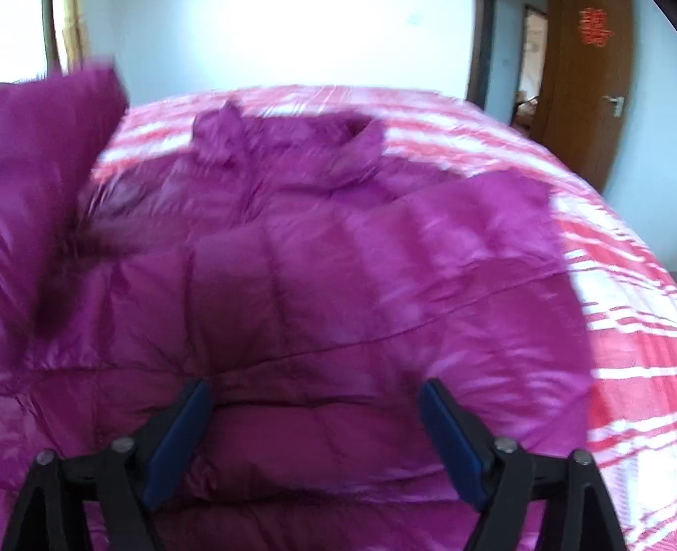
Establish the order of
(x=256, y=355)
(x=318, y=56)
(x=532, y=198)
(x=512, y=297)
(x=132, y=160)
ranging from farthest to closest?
1. (x=318, y=56)
2. (x=132, y=160)
3. (x=532, y=198)
4. (x=512, y=297)
5. (x=256, y=355)

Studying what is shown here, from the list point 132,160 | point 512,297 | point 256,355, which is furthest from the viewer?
point 132,160

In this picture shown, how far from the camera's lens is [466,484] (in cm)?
6.1

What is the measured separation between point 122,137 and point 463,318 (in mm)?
740

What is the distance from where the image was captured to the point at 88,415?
0.274 ft

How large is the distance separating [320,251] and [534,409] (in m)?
0.127

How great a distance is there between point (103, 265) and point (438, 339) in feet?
0.634

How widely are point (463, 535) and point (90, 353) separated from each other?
0.172 metres

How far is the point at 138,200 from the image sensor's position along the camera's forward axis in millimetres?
209

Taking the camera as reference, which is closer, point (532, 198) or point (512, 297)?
point (512, 297)

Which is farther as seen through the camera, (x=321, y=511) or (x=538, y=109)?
(x=538, y=109)

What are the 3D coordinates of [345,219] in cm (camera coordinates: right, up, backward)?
(0.4, 3.2, -17.2)

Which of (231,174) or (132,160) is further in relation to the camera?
(132,160)

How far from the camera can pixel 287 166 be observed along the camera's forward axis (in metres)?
0.263

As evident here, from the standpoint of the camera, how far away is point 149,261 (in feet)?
0.485

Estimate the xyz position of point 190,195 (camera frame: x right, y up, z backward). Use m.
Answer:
(-0.116, 0.066, -0.215)

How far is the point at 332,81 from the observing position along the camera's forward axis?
68.06 inches

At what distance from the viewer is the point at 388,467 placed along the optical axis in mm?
85

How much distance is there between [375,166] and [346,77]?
196.0 centimetres

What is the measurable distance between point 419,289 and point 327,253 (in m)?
0.049

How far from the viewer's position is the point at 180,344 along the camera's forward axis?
0.118 meters

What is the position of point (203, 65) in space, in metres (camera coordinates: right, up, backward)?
(-0.862, 1.457, -1.541)

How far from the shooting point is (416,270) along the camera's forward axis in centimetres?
15.0
